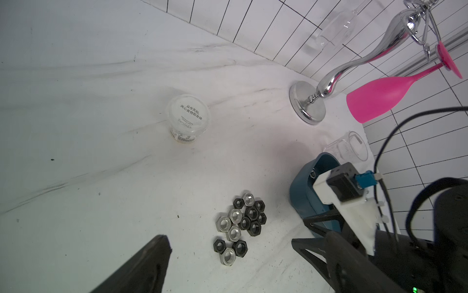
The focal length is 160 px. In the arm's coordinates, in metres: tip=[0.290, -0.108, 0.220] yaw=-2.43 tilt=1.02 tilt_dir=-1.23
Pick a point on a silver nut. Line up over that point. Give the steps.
Silver nut: at (223, 223)
Going straight down, the gripper lands at: (175, 234)
Error right in the picture ≈ 0.077 m
Error up in the picture ≈ 0.016 m
Picture right, in the arm's axes = (cos(yaw), sin(yaw)) = (cos(-2.43), sin(-2.43)) = (-0.757, -0.653)
Picture up, in the arm's axes = (-sin(yaw), cos(yaw)) = (0.653, -0.757)
Move = error right * picture right + error up * picture up = 0.077 * (-0.757, -0.653) + 0.016 * (0.653, -0.757) = (-0.048, -0.062) m
New position = tip + move = (0.290, -0.108) + (-0.048, -0.062) = (0.242, -0.170) m
Distance to move = sqrt((-0.048)^2 + (-0.062)^2) = 0.078 m
Already lined up (within 0.02 m)? 0.078 >= 0.02, so no
